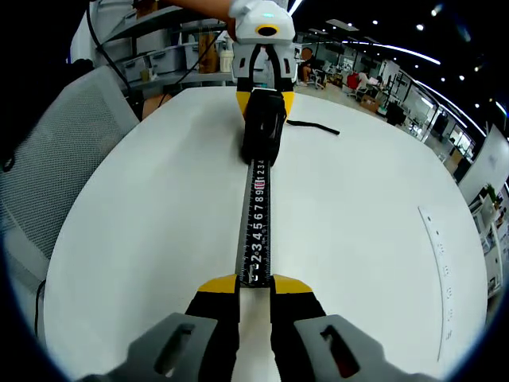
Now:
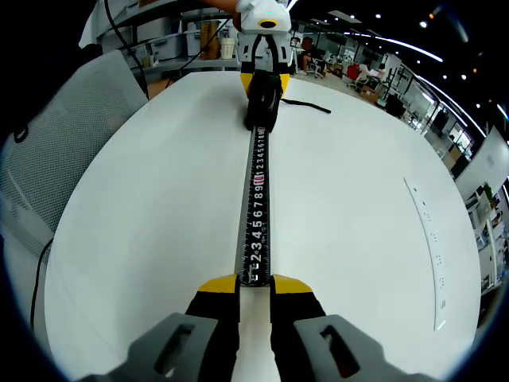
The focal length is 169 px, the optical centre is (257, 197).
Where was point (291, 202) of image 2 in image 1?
[297, 258]
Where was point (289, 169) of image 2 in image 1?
[295, 213]
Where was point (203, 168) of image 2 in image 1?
[193, 215]
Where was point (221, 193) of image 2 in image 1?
[214, 250]
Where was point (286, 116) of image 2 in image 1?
[290, 139]
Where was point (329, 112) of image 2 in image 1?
[337, 133]
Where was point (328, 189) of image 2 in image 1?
[339, 235]
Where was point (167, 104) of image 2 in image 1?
[158, 127]
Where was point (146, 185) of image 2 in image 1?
[132, 233]
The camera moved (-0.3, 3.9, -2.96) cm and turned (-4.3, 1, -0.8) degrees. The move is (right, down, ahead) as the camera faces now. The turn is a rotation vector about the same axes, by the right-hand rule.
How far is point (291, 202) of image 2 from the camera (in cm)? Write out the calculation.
Same point in image 1: (297, 258)
Lens distortion: too large to triangulate
Depth by eye ≈ 17.4 cm
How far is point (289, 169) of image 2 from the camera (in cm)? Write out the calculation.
Same point in image 1: (295, 213)
Lens distortion: small
Without the rotation = (295, 213) rotated by (4.3, -1, 0.8) degrees = (292, 201)
Shift in y = 201 - 169 = 32 px
Pixels from centre = 201 - 197 = 4 px
Depth = (focal length · move down - pixels from centre · move ahead) / shift = (169 · 3.9 - 4 · (-2.96)) / 32 = (659.1 - (-11.84)) / 32 = 670.94 / 32 = 21.0 cm
